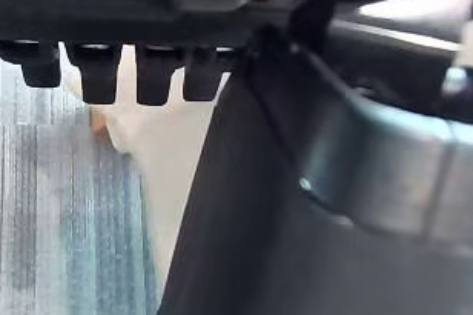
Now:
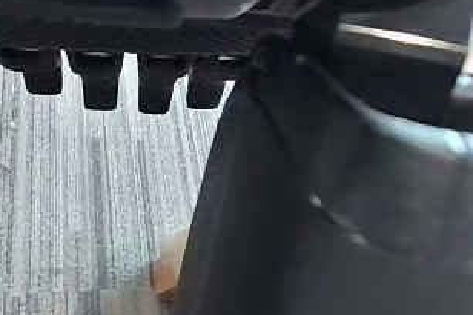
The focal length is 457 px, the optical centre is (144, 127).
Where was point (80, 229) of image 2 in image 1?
hidden
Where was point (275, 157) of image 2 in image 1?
on the gripper
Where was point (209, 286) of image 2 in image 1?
on the gripper
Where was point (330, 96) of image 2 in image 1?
on the gripper
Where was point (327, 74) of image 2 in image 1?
on the gripper
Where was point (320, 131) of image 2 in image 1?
on the gripper
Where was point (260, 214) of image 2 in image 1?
on the gripper
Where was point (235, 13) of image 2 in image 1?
on the gripper
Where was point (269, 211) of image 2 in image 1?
on the gripper
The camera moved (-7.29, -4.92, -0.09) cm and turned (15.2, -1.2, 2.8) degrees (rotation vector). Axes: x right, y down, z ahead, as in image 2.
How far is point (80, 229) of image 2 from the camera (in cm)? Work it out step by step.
Match in image 1: hidden, so can't triangulate
Depth ≈ 64.7 cm
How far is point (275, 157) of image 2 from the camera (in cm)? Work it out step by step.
Match in image 1: it moves with the camera, so can't triangulate
Depth ≈ 5.7 cm
